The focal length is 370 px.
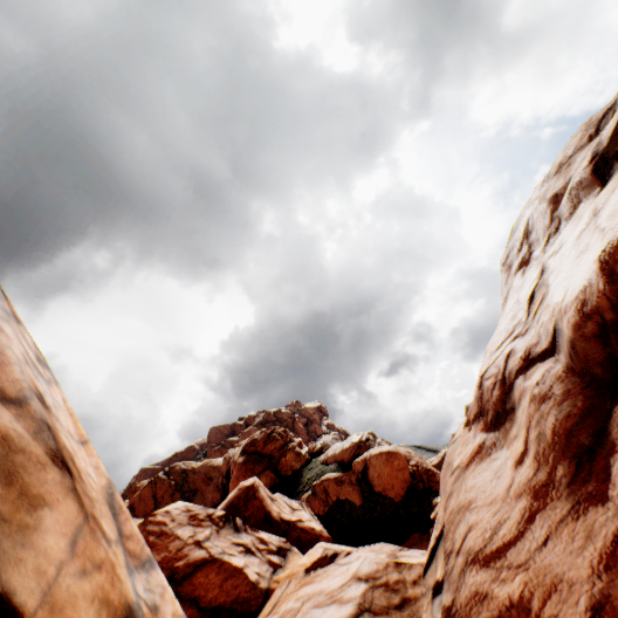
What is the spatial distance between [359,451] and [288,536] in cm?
2700

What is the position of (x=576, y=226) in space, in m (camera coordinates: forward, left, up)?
(8.82, -6.44, 1.99)

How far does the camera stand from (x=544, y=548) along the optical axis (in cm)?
481

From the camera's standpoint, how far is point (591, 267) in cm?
548

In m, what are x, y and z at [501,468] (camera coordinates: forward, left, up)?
(7.17, -3.67, -3.03)

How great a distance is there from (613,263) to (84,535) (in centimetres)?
770

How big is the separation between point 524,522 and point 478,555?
91 cm

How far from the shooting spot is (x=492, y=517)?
6111 mm

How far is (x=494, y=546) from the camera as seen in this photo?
18.3 feet

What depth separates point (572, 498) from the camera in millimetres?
4910

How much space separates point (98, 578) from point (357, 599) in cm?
767

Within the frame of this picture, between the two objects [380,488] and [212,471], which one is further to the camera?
[212,471]

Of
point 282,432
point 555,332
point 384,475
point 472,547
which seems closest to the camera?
point 472,547

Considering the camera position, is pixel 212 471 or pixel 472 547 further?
pixel 212 471

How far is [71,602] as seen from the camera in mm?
3979

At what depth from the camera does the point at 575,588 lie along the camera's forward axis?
415cm

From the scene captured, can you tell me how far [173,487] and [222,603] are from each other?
6133 cm

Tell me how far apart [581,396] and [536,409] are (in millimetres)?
751

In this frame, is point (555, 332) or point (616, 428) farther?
point (555, 332)

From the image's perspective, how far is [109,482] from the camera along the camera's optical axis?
6800 mm

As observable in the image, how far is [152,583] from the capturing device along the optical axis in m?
6.22

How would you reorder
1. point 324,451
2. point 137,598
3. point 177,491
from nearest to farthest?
point 137,598 < point 324,451 < point 177,491

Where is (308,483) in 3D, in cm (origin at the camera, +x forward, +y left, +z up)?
(4861, -1, -2226)
